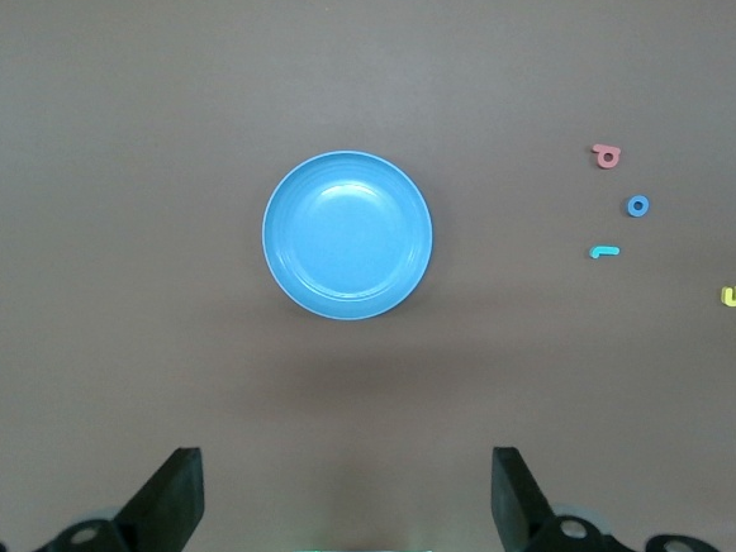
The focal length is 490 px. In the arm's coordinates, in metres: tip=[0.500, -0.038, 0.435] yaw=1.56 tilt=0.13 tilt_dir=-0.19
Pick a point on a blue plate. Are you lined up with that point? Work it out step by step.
Blue plate: at (346, 217)
Where the gripper would land: (380, 245)
Gap right in the picture: about -0.040 m
Gap up in the picture: about 0.035 m
Picture right, in the arm's axes = (cos(yaw), sin(yaw)) = (cos(1.56), sin(1.56)) = (0.011, 1.000)
Picture up, in the arm's axes = (-sin(yaw), cos(yaw)) = (-1.000, 0.011)
Move = gap right * picture right + gap up * picture up = -0.040 * (0.011, 1.000) + 0.035 * (-1.000, 0.011) = (-0.035, -0.040) m
New position = tip + move = (0.500, -0.038) + (-0.035, -0.040) = (0.465, -0.078) m
Distance to move = sqrt((-0.035)^2 + (-0.040)^2) = 0.053 m
Lined up (within 0.02 m)? 0.053 >= 0.02, so no
